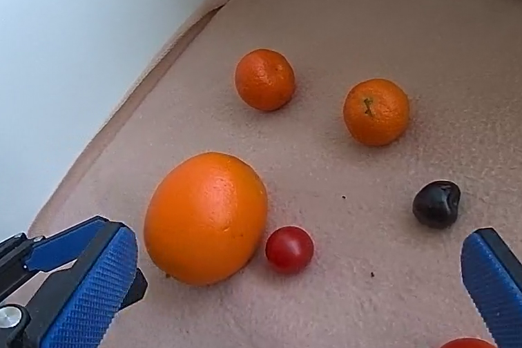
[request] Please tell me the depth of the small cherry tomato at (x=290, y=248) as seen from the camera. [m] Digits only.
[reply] 0.208
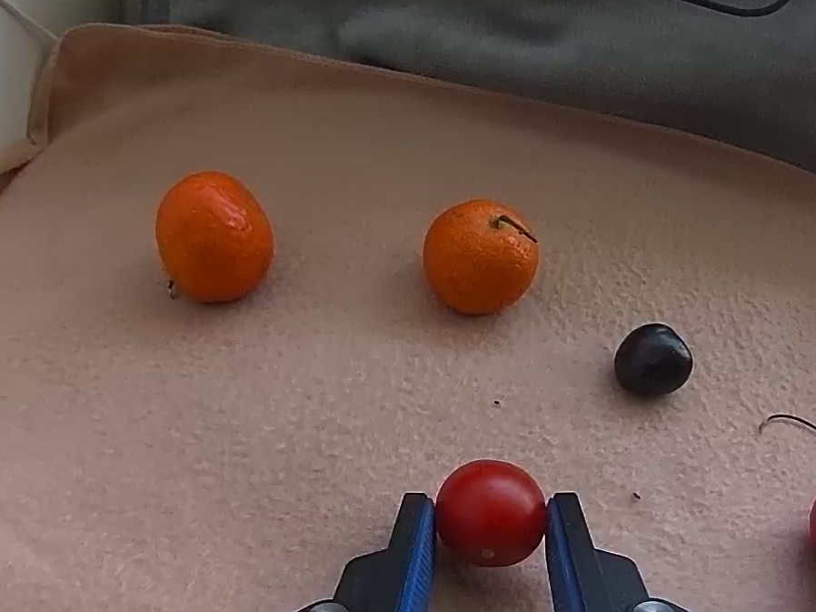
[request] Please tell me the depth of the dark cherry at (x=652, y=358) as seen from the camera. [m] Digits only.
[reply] 0.167
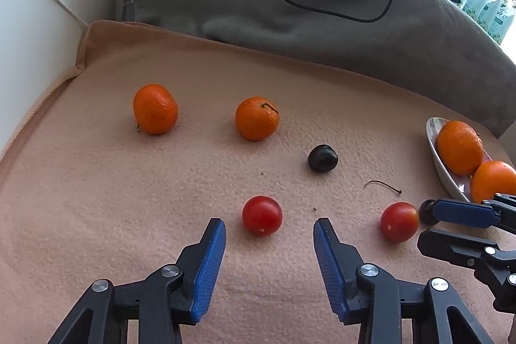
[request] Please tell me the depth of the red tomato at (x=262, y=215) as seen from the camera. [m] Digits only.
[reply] 0.143
